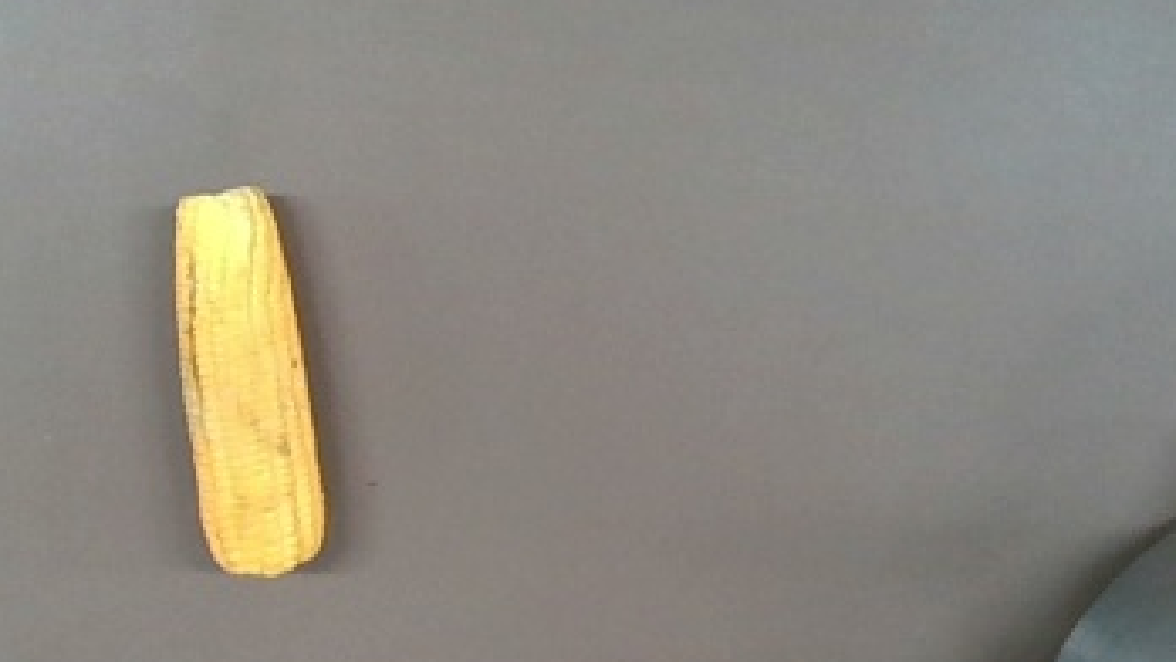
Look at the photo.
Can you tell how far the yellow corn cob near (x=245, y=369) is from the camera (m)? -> 0.514
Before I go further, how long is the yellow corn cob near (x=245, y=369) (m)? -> 0.153
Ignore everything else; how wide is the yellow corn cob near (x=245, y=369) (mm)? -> 50
